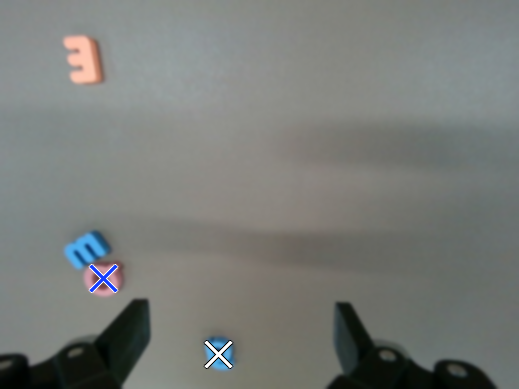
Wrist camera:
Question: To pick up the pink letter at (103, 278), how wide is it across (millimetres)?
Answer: around 35 mm

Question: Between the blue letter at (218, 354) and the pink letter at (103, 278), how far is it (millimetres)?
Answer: around 130 mm

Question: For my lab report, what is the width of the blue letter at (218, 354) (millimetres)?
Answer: around 25 mm

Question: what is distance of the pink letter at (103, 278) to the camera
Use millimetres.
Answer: around 285 mm

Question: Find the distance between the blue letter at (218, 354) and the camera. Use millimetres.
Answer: around 302 mm

